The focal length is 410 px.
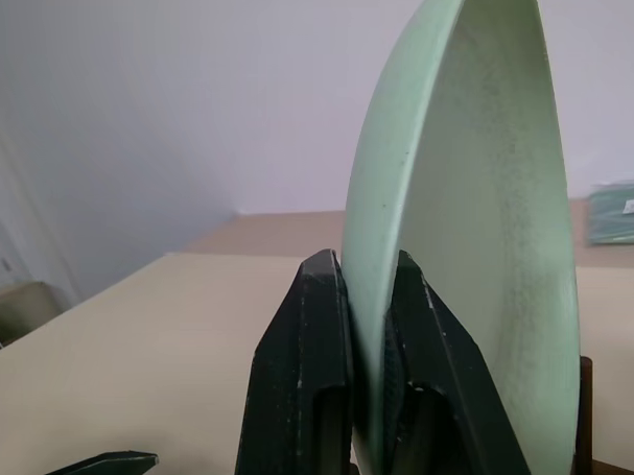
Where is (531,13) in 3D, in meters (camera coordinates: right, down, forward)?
(0.074, -0.078, 0.143)

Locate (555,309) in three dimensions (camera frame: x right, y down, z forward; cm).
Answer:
(11.3, 3.4, 19.6)

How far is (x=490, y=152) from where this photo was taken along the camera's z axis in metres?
0.17

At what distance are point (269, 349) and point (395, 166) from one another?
1.36 inches

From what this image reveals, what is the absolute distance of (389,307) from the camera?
6.6 cm

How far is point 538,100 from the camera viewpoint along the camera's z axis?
0.17m

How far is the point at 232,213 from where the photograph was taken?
2.922 ft

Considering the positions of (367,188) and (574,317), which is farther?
(574,317)

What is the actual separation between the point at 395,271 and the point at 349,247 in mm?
10

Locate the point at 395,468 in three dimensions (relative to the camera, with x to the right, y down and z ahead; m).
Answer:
(0.012, 0.035, 0.062)

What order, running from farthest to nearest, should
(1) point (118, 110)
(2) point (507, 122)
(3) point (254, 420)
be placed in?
(1) point (118, 110) → (2) point (507, 122) → (3) point (254, 420)

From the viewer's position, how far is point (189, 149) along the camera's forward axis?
34.18 inches

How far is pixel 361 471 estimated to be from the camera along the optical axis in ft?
0.23

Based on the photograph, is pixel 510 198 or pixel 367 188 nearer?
pixel 367 188

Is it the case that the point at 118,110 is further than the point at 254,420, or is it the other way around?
the point at 118,110

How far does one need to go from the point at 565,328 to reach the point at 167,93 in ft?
2.75

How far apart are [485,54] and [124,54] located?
0.89 meters

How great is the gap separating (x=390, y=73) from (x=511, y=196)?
0.14 meters

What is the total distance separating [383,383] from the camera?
2.50 inches

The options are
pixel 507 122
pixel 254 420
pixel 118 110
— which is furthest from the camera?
pixel 118 110

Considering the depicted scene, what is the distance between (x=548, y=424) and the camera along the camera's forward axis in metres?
0.18

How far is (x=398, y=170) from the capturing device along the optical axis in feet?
0.21

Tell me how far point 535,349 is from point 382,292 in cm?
16.0
